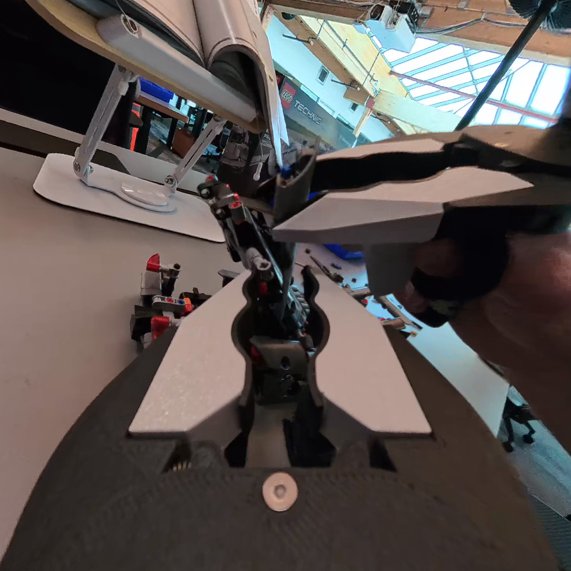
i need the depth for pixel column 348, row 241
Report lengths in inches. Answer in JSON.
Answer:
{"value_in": 4.6}
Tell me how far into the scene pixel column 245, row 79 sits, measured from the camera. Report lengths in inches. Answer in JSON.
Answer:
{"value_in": 14.5}
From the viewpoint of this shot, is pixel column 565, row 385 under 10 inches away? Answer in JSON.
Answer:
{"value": true}
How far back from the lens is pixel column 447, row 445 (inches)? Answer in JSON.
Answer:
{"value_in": 2.3}
